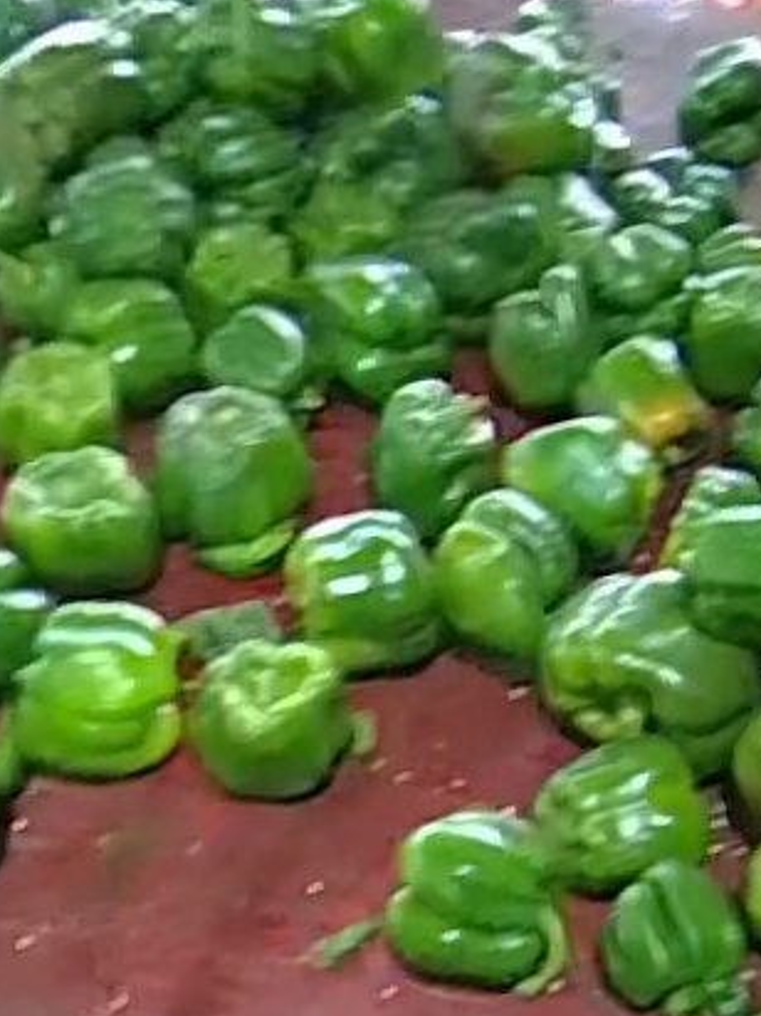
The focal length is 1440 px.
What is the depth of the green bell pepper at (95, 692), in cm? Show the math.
Edges: (95, 602), (95, 781)
Actual size ≈ 8.5 cm
Size in the image = 781 − 602 = 179 px
Depth = focal length × actual size / size in the image = 1440 × 8.5 / 179 = 68.4 cm
